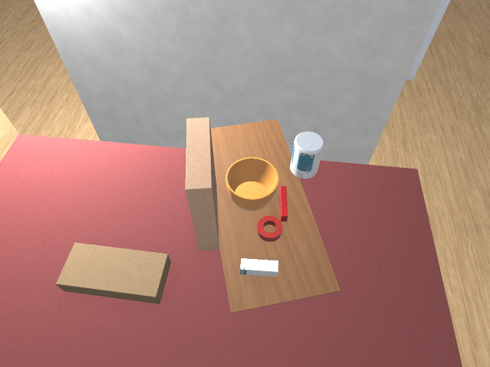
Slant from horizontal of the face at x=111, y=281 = 0 degrees
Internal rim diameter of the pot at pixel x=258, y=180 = 4.7 inches
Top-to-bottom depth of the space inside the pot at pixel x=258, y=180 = 3.0 inches
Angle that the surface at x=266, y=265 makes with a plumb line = 90 degrees
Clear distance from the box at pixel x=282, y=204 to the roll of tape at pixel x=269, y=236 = 0.3 inches
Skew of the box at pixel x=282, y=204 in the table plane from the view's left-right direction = 88 degrees
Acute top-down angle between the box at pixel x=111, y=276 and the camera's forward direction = 83 degrees
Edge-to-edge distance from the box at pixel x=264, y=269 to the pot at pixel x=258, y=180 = 4.9 inches
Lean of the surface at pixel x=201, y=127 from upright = 90 degrees
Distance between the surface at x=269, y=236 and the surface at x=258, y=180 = 6.7 inches
